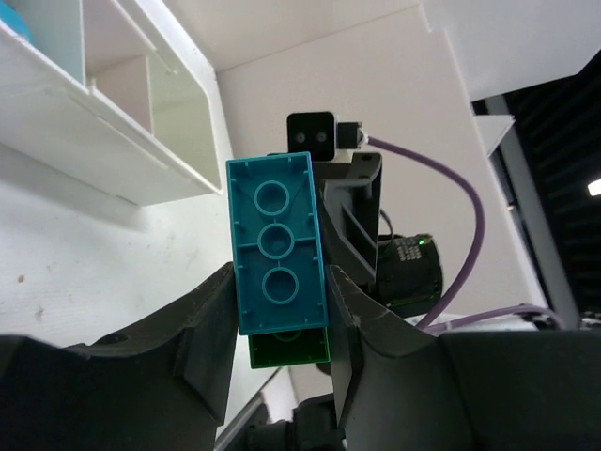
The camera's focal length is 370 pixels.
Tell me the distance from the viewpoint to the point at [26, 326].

24.2 cm

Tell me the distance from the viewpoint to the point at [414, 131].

81.6 cm

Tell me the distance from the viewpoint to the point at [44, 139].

25.6 cm

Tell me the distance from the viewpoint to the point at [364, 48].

85.6 cm

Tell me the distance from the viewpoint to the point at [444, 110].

80.9 cm

